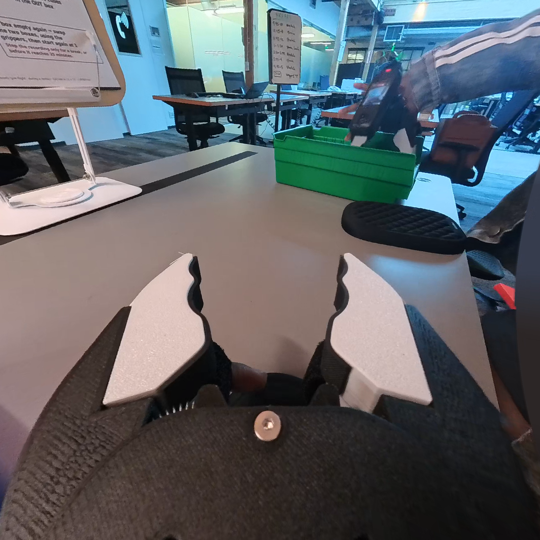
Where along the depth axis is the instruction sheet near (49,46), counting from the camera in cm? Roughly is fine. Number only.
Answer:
33
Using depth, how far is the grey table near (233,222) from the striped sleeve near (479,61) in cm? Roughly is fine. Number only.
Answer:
44
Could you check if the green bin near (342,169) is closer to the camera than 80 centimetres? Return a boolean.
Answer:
true
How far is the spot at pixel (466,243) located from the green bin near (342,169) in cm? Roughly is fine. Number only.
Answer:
24
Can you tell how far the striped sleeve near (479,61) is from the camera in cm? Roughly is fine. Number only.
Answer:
34
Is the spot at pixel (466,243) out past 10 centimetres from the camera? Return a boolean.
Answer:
true
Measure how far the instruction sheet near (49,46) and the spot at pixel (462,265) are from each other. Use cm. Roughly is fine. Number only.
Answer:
66
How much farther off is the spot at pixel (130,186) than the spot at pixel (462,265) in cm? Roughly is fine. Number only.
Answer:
17
